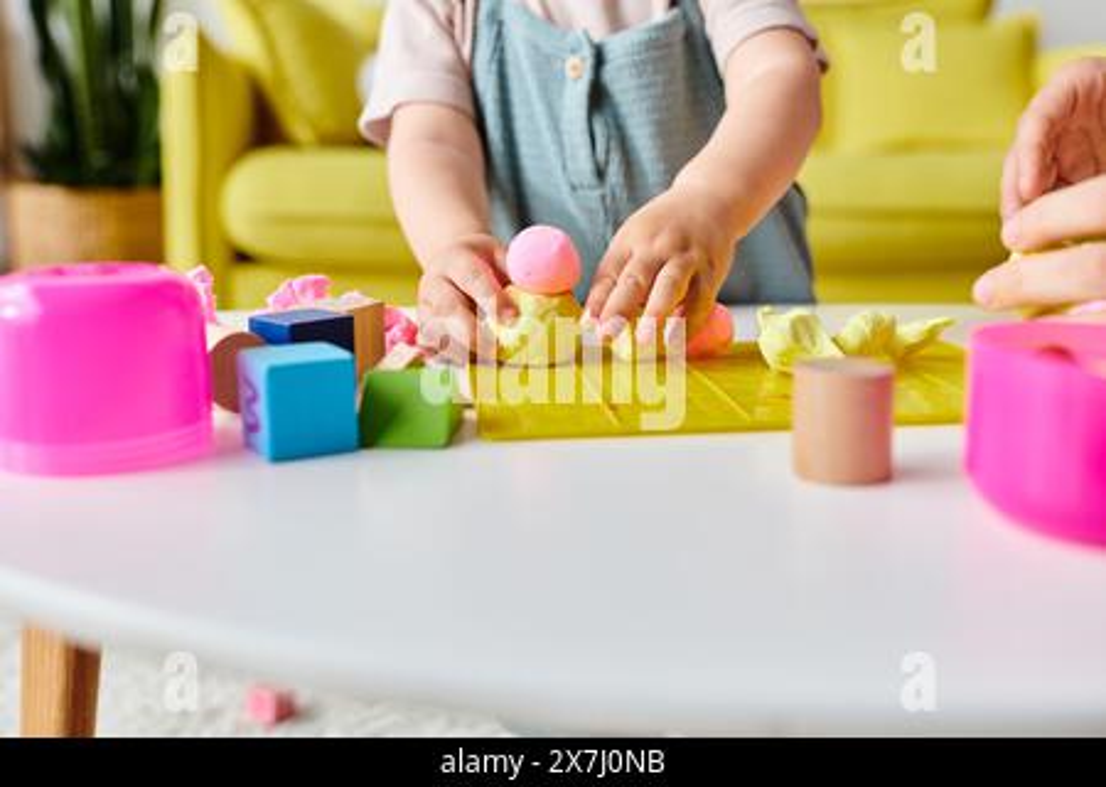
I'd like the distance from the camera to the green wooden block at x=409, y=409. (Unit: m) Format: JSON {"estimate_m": 0.763}
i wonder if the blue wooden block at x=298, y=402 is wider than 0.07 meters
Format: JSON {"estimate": false}
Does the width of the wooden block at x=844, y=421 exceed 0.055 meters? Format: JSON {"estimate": false}
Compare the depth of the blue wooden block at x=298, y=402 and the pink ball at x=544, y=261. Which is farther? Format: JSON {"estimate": "pink ball"}
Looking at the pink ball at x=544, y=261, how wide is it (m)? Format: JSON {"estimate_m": 0.031}
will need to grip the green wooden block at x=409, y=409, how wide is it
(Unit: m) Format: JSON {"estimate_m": 0.037}
